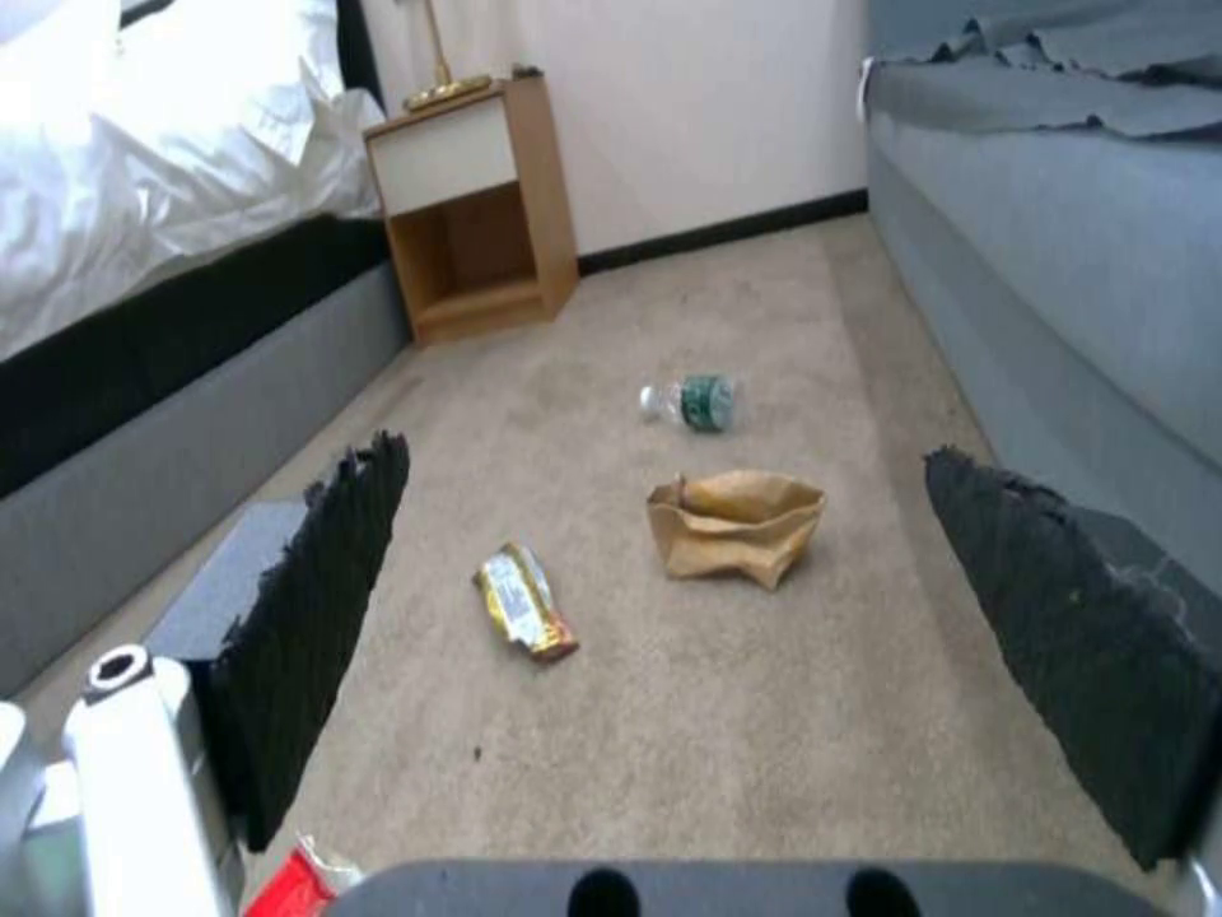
The brown paper bag near (x=749, y=524), length end to end? Tell me briefly.

Maybe 170 millimetres.

distance camera the gold-brown bar wrapper near (x=511, y=581)
Tell me briefly.

Roughly 715 millimetres from the viewpoint.

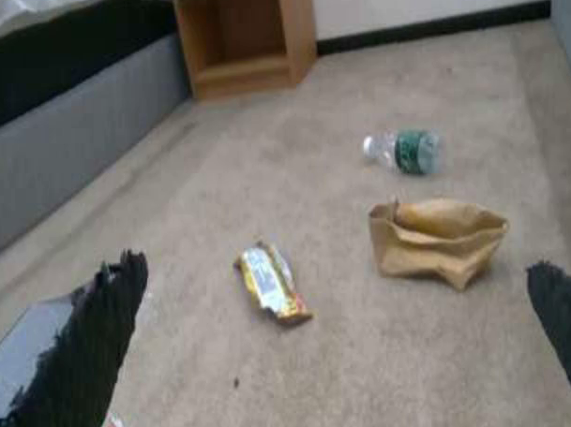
distance camera the green label near (x=410, y=138)
Tell me briefly.

Roughly 879 millimetres from the viewpoint.

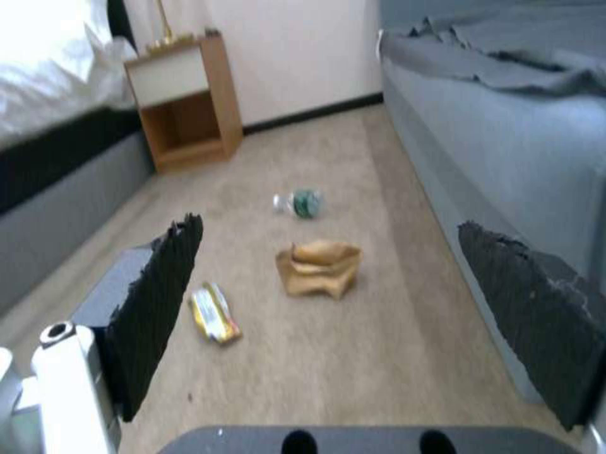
distance camera the brown paper bag near (x=322, y=265)
Tell me briefly.

Roughly 674 millimetres from the viewpoint.

